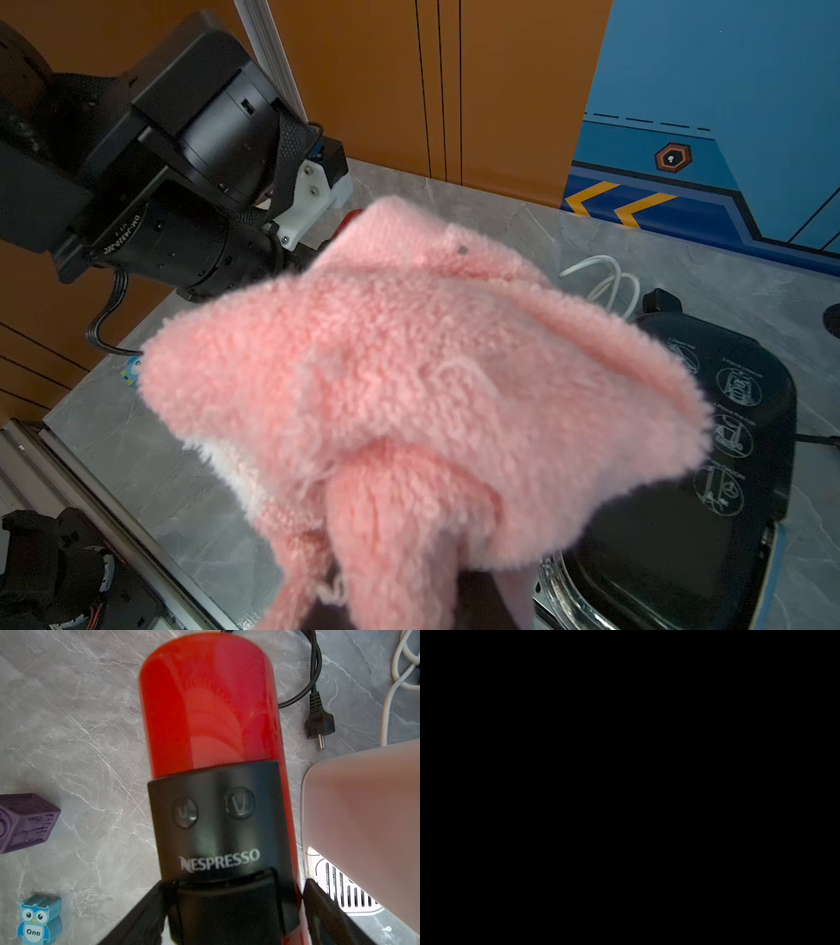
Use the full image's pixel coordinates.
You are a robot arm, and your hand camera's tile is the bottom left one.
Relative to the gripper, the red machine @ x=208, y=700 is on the left.
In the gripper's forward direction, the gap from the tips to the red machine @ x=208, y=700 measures 2.3 cm.
